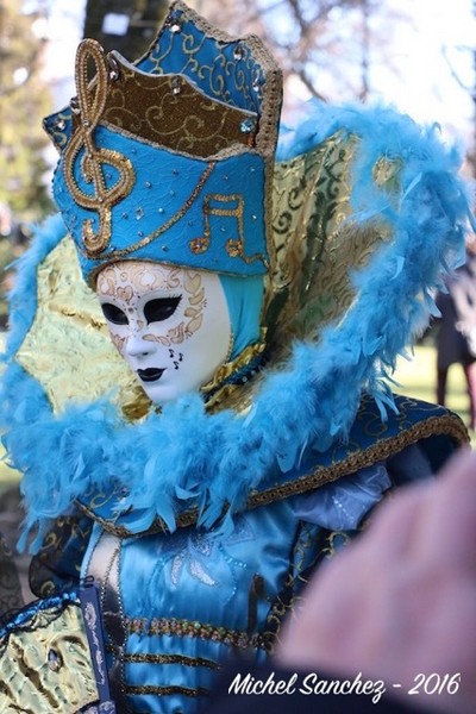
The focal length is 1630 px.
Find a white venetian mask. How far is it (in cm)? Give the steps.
Location: (166, 324)
Edge pixels: (119, 262), (207, 380)
Apparent span = sqrt((207 - 119)^2 + (380 - 262)^2) = 147 px
Real span: about 19.3 cm
Depth = focal length * real span / apparent span = 1630 * 19.3 / 147 = 214.0 cm
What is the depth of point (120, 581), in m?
2.17
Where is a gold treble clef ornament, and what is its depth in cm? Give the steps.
Location: (94, 154)
Edge pixels: (87, 39), (101, 251)
Apparent span = sqrt((101 - 87)^2 + (251 - 39)^2) = 212 px
Real span: about 27.9 cm
Depth = focal length * real span / apparent span = 1630 * 27.9 / 212 = 214.5 cm
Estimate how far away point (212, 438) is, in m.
2.07
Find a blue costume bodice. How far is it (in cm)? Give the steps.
Location: (196, 599)
Edge pixels: (111, 661), (311, 525)
Apparent span = sqrt((311 - 111)^2 + (661 - 525)^2) = 242 px
Real span: about 31.0 cm
Depth = focal length * real span / apparent span = 1630 * 31.0 / 242 = 208.8 cm
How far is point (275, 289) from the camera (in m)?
2.31
